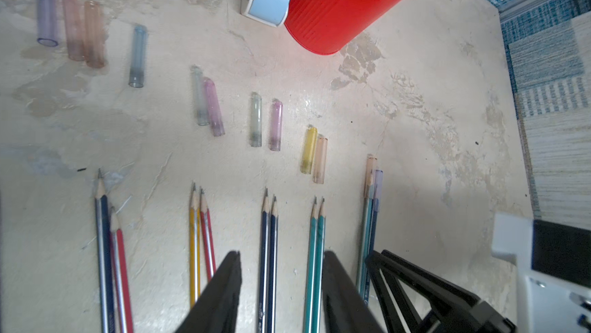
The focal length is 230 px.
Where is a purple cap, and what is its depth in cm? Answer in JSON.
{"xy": [209, 86], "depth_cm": 20.8}
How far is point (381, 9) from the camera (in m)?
0.21
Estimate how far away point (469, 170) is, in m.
0.40
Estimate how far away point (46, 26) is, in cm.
16.7
